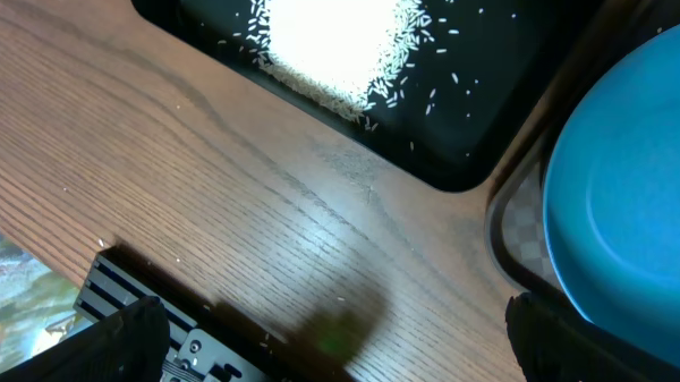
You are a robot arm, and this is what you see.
[request] Between the black tray at (507,50) and the image centre, which has the larger pixel x-coordinate, the object or the centre?
[reply] the object
[request] Before grasping, the arm should get the black tray at (507,50) into the image centre. Should the camera yaw right or left?
[reply] right
